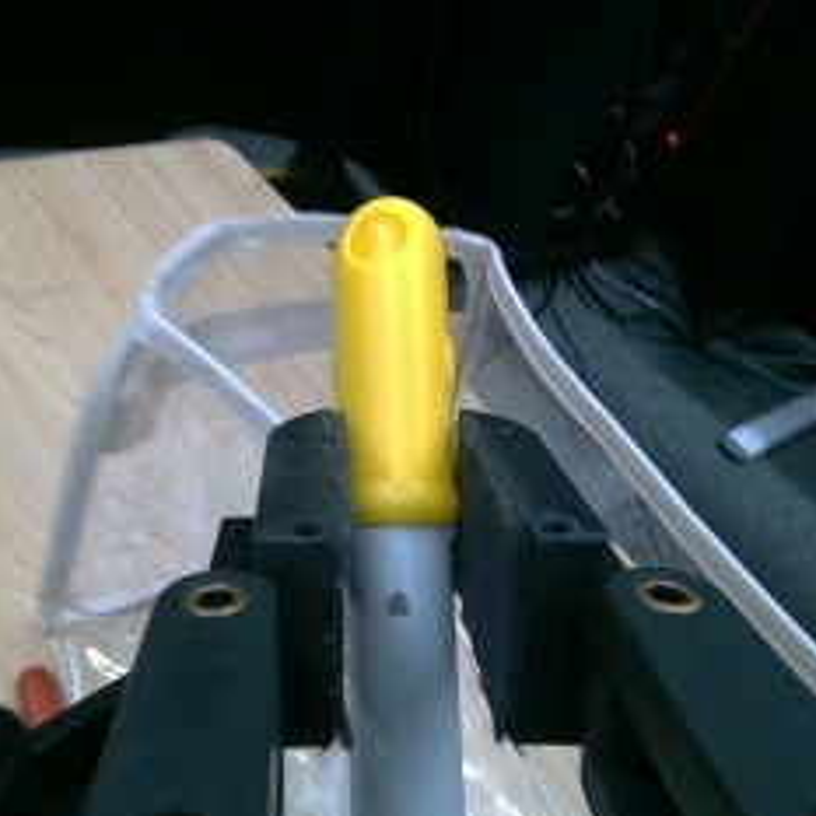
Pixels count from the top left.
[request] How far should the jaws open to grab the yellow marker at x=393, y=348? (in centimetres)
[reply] 1.8 centimetres
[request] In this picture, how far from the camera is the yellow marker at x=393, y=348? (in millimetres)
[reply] 116 millimetres
